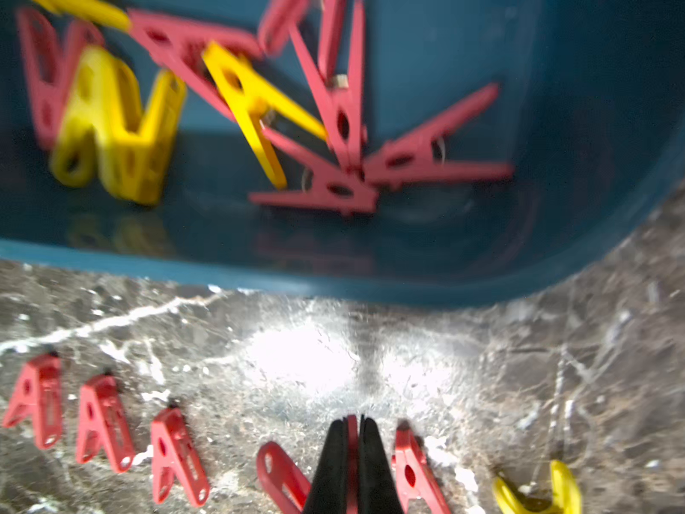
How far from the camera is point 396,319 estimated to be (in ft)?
0.454

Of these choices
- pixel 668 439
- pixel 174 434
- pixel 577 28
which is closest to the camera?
pixel 577 28

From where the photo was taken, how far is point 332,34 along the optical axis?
0.360 ft

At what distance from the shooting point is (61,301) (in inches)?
6.80

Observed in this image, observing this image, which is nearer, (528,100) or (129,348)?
(528,100)

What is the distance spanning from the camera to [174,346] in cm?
16.4

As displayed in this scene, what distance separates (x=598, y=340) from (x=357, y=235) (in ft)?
0.378

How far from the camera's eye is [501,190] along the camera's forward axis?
0.110m

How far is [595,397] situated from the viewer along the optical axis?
127mm

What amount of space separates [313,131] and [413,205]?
5.0 cm

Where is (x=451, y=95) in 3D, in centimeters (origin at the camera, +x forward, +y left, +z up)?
(11.5, -4.3, 6.0)

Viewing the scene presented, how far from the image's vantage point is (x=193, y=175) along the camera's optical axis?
139mm

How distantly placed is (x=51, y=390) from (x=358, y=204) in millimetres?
216

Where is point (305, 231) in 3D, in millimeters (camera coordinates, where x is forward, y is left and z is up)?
(120, 15, 9)

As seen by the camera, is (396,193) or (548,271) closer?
(548,271)

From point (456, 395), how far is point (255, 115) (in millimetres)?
151

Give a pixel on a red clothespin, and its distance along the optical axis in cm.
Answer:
(281,475), 9.1 cm

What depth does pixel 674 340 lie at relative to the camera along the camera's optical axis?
11.8 centimetres
